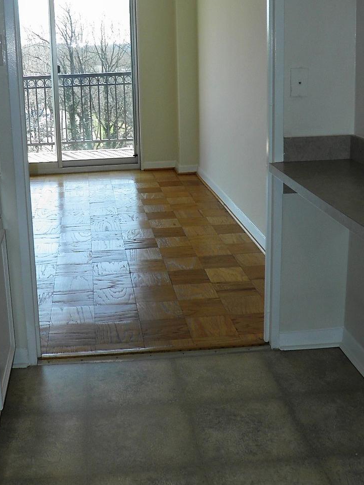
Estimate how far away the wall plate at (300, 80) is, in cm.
257.8
